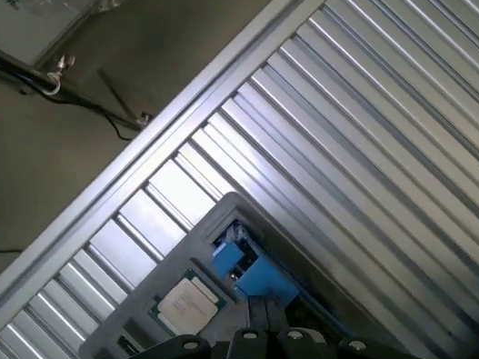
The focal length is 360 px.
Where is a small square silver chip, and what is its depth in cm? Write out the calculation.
Pixel: (186, 304)
Endpoints: (169, 327), (207, 287)
Size in pixels = sqrt((207 - 169)**2 + (327 - 287)**2) = 55 px
Physical size ~ 4.8 cm
Distance from the camera = focal length * physical size / size in pixels = 360 * 4.8 / 55 = 31.4 cm
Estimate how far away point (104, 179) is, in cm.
33.4
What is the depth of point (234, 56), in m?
0.34
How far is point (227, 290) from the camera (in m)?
0.32
